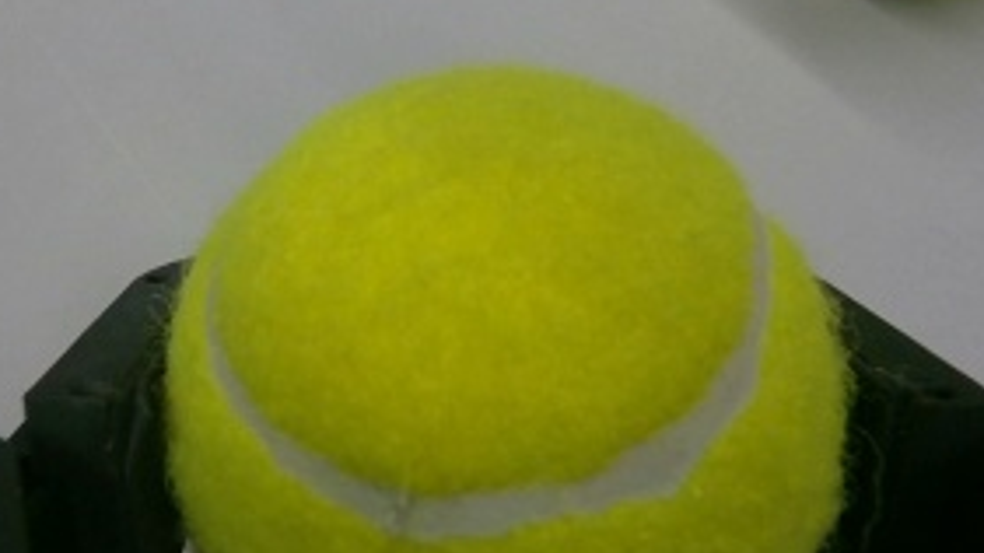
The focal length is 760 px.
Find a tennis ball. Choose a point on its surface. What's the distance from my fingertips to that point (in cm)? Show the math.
Where the fingertips would meet: pixel (468, 306), depth: about 11.2 cm
Tennis ball: pixel (506, 351), depth: about 6.3 cm
Forward = object depth - fingertip depth = 6.3 - 11.2 = -4.9 cm
Right of the fingertips: about -0.1 cm
Down from the fingertips: about 0.1 cm
Distance = sqrt(forward^2 + right^2 + down^2) = sqrt((-4.9)^2 + (-0.1)^2 + 0.1^2) = 4.9 cm
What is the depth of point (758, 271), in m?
0.071
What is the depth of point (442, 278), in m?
0.066
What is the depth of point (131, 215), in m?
0.155
